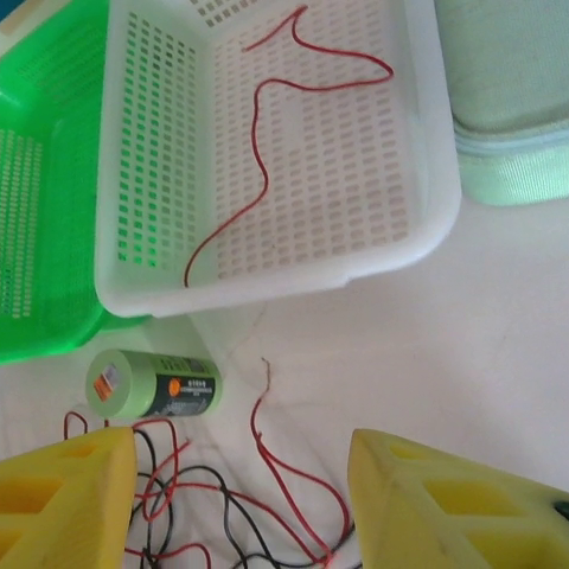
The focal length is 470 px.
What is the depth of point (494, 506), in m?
0.068
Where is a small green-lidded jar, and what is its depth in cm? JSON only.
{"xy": [128, 384], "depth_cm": 31.9}
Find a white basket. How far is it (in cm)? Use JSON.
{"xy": [360, 202], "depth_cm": 35.7}
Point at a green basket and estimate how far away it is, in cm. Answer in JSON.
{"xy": [23, 302], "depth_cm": 55.5}
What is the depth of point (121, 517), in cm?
8.6
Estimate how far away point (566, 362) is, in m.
0.271
